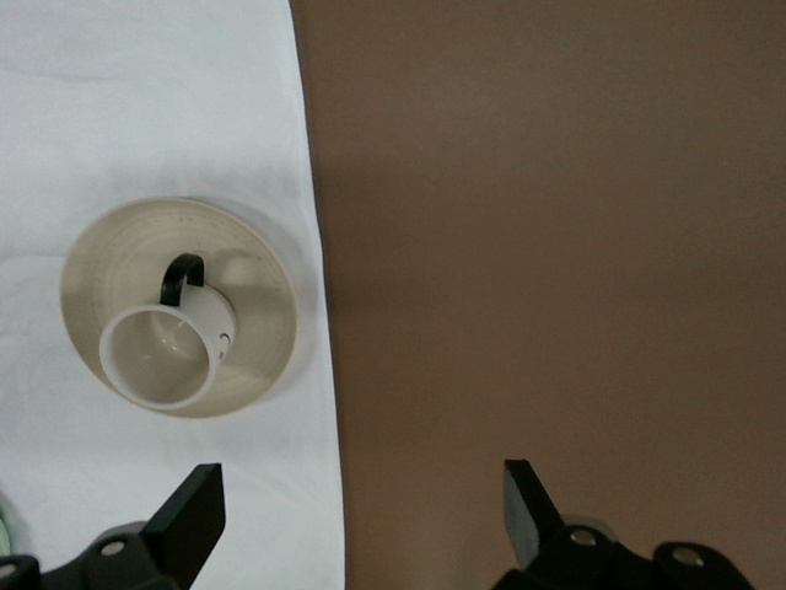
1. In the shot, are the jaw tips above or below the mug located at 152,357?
below
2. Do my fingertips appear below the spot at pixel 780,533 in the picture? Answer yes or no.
no
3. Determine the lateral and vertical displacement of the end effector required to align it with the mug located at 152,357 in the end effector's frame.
left 23.0 cm and down 3.6 cm
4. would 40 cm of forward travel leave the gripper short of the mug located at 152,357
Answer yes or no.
no
